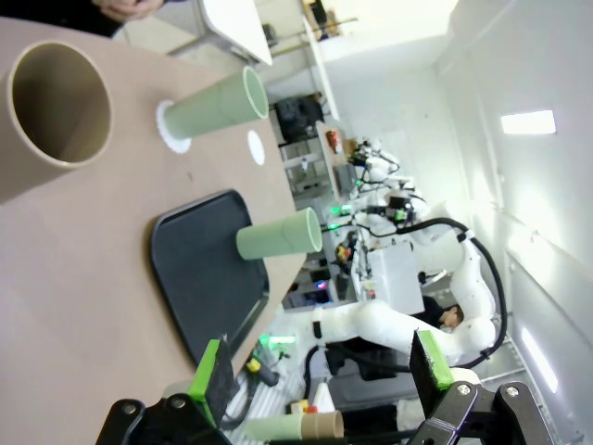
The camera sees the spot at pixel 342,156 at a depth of 2593 mm.
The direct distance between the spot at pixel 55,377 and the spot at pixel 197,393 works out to 257 mm.
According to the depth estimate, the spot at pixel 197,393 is 106 mm from the camera.
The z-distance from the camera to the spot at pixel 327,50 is 3562 mm.
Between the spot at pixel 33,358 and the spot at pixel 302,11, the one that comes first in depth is the spot at pixel 33,358.
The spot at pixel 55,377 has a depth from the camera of 245 mm.
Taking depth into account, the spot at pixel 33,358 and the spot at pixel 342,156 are 2533 mm apart.
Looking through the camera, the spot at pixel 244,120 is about 506 mm away.
